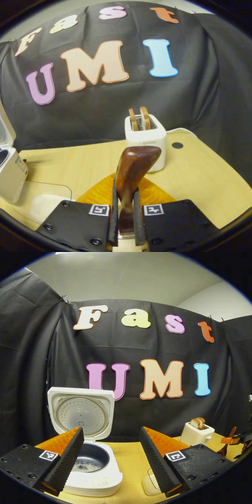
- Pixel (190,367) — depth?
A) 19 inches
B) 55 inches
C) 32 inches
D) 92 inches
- C
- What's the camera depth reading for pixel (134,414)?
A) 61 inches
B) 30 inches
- B
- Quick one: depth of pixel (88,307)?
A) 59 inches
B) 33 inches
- B
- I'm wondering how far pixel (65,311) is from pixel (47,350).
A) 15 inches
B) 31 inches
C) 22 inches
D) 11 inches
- C
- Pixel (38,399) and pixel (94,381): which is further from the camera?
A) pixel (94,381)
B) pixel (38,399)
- A
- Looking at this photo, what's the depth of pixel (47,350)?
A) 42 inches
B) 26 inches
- B
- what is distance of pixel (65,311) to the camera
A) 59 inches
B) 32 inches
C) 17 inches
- B
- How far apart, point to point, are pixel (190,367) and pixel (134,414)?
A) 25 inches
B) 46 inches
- A
